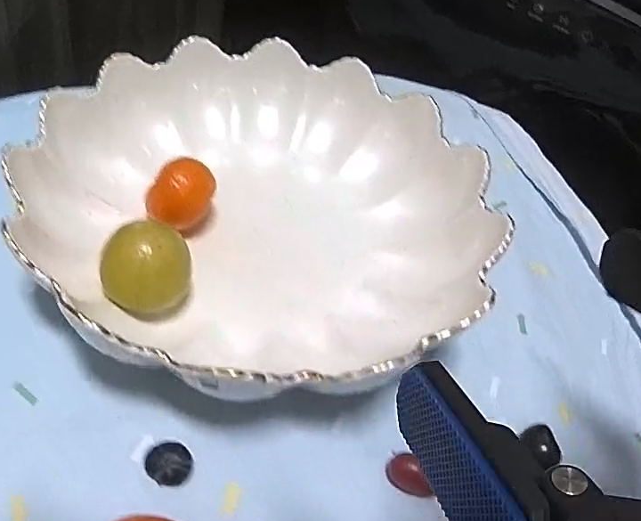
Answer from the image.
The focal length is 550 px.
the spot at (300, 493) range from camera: 239 mm
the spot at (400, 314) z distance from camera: 306 mm
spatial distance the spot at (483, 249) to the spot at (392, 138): 121 mm
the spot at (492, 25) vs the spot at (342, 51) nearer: The spot at (492, 25)
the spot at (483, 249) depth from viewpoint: 297 mm
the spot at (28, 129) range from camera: 376 mm
